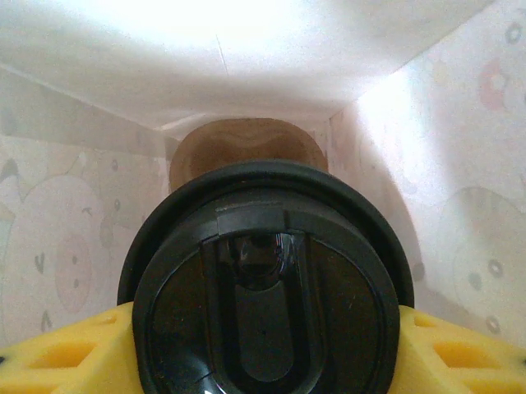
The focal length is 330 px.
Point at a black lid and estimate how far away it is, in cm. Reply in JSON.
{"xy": [260, 274], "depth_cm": 7.8}
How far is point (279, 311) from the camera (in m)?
0.077
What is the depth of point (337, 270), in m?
0.077
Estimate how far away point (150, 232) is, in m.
0.094
